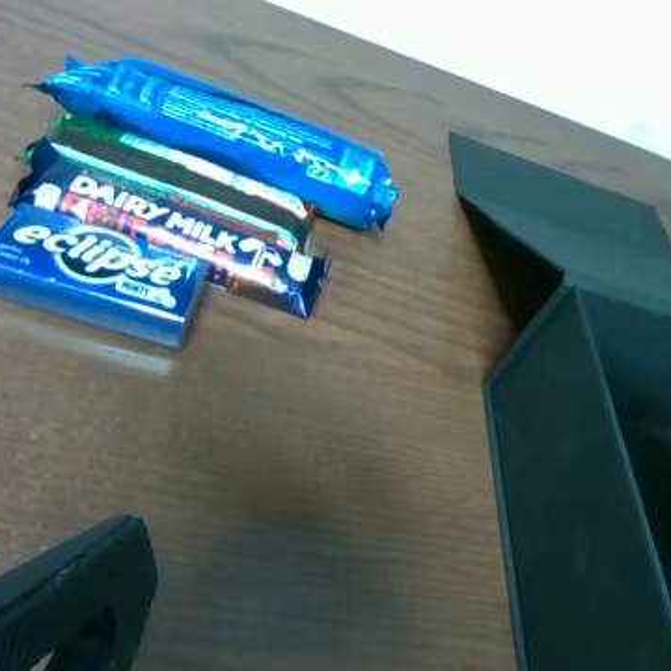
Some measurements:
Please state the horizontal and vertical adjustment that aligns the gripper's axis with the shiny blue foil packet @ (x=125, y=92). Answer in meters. left: 0.147 meters, then up: 0.050 meters
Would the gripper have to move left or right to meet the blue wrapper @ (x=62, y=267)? left
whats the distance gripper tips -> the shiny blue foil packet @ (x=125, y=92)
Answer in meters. 0.290 meters
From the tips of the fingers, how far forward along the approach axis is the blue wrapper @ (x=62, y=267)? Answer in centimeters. 15.1 centimeters
